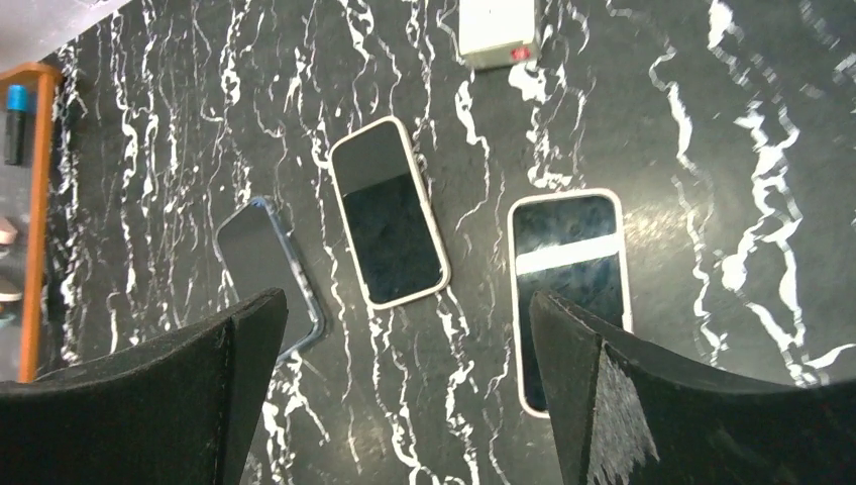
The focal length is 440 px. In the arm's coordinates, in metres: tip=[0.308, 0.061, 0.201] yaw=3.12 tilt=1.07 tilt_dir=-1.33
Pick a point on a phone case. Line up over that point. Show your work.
Phone case: pixel (583, 192)
Going straight down, the gripper lands at: (527, 303)
Offset right in the picture ≈ 0.045 m
Offset up in the picture ≈ 0.074 m
Picture right, in the arm's axes = (cos(yaw), sin(yaw)) = (cos(3.12), sin(3.12)) = (-1.000, 0.022)
Picture up, in the arm's axes = (-sin(yaw), cos(yaw)) = (-0.022, -1.000)
Move = offset right * picture right + offset up * picture up = 0.045 * (-1.000, 0.022) + 0.074 * (-0.022, -1.000) = (-0.047, -0.073) m
Target = tip + move = (0.308, 0.061) + (-0.047, -0.073) = (0.261, -0.012) m
Distance to move = sqrt((-0.047)^2 + (-0.073)^2) = 0.087 m
Already lined up (within 0.02 m)? 0.087 >= 0.02, so no
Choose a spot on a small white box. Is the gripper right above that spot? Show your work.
Small white box: pixel (498, 22)
Going straight down, the gripper lands at: (527, 303)
Offset right in the picture ≈ -0.002 m
Offset up in the picture ≈ 0.198 m
Picture right, in the arm's axes = (cos(yaw), sin(yaw)) = (cos(3.12), sin(3.12)) = (-1.000, 0.022)
Picture up, in the arm's axes = (-sin(yaw), cos(yaw)) = (-0.022, -1.000)
Move = offset right * picture right + offset up * picture up = -0.002 * (-1.000, 0.022) + 0.198 * (-0.022, -1.000) = (-0.002, -0.198) m
Target = tip + move = (0.308, 0.061) + (-0.002, -0.198) = (0.306, -0.137) m
Distance to move = sqrt((-0.002)^2 + (-0.198)^2) = 0.198 m
Lined up (within 0.02 m)? 0.198 >= 0.02, so no
